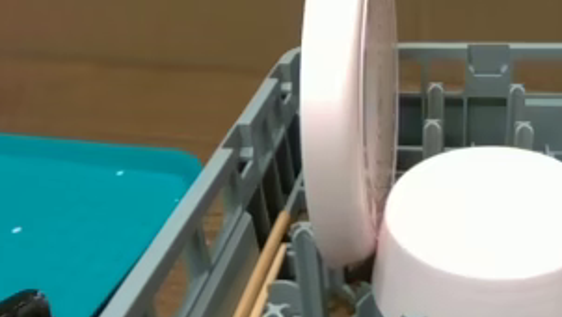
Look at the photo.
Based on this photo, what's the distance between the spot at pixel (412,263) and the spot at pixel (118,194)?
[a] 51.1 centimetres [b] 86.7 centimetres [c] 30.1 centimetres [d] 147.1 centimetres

[c]

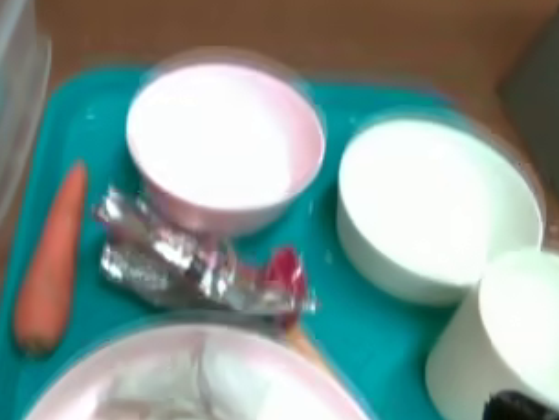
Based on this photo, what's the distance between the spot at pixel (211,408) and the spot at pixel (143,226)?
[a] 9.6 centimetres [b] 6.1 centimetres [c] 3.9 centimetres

[a]

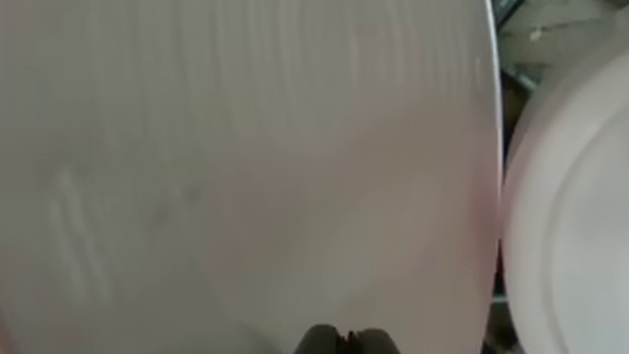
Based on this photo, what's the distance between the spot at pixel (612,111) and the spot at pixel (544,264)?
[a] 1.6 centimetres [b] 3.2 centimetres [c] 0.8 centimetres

[b]

